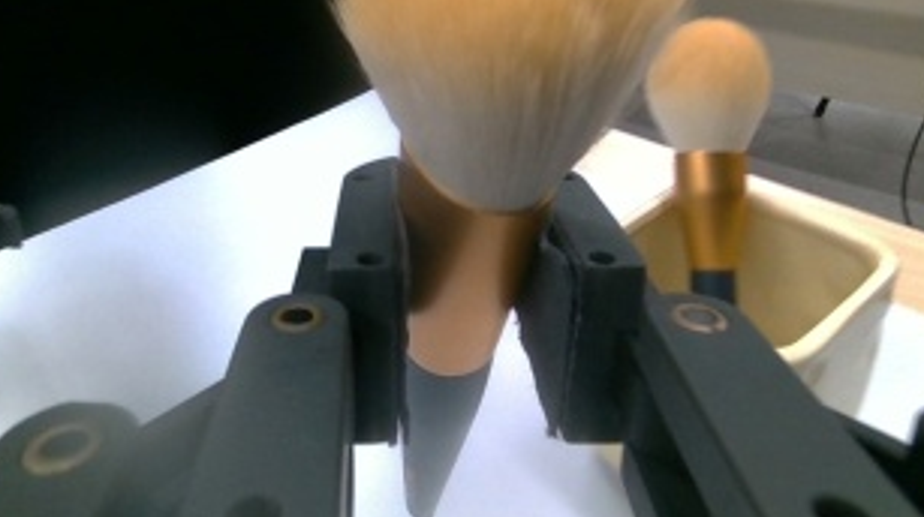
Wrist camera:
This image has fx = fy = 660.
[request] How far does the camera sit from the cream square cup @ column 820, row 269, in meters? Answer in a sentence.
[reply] The cream square cup @ column 820, row 269 lies at roughly 0.241m from the camera.
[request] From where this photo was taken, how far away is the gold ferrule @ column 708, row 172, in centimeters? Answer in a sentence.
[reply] The z-distance from the camera to the gold ferrule @ column 708, row 172 is 24.4cm.
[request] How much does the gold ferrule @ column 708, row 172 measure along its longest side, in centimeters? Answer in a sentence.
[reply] The object referred to as the gold ferrule @ column 708, row 172 is roughly 4.3cm long.
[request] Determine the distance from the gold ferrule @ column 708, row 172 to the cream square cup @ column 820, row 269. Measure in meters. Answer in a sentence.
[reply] From the gold ferrule @ column 708, row 172 to the cream square cup @ column 820, row 269 it is 0.054m.
